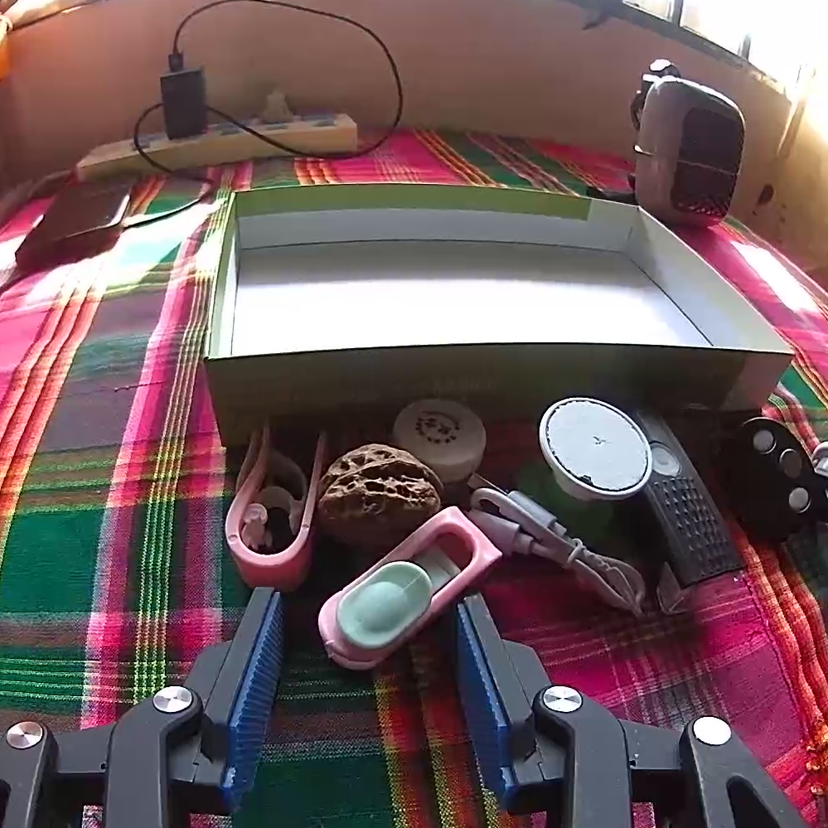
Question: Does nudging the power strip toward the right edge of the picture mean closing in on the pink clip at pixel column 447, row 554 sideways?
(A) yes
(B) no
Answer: A

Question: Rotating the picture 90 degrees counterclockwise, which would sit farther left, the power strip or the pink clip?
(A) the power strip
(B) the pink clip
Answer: A

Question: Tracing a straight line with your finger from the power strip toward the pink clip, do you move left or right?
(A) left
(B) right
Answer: B

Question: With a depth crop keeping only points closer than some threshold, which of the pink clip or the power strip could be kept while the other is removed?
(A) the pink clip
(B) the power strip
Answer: A

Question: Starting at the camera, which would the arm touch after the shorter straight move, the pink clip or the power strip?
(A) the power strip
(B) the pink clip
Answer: B

